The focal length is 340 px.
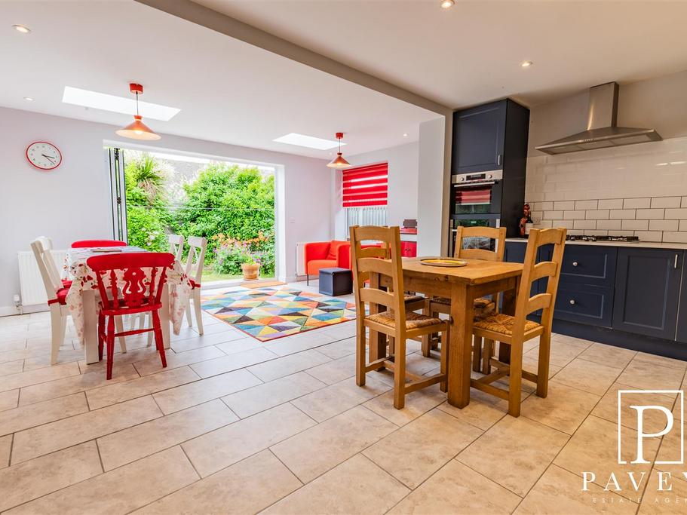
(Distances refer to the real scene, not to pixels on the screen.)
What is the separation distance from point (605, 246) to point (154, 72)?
173 inches

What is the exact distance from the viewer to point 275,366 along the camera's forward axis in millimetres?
2640

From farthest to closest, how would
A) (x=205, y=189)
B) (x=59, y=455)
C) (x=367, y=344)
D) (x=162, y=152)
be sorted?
(x=205, y=189), (x=162, y=152), (x=367, y=344), (x=59, y=455)

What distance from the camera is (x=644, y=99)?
3.39 metres

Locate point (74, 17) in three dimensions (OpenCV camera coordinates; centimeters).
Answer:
(-178, -159, 230)

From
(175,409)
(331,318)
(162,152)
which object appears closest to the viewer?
(175,409)

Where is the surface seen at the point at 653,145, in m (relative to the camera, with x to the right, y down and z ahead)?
(3.04, -1.10, 3.32)

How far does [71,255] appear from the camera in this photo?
3.30 meters

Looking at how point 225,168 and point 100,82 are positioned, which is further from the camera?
point 225,168

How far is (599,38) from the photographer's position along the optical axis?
263 centimetres

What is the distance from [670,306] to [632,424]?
158cm

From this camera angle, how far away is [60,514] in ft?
4.27

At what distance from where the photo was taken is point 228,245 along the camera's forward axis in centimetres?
754

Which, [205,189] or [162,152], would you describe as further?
[205,189]

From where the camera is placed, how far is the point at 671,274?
9.22ft

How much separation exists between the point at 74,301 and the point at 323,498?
2.28 m

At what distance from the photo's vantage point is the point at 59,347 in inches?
115

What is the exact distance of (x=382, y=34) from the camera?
8.65 ft

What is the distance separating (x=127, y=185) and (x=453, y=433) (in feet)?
22.5

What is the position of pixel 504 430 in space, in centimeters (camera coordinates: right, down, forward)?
(86, 92, 182)

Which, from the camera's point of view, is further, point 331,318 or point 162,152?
point 162,152

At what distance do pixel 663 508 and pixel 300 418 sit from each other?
162cm

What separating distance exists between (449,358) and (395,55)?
8.37 feet
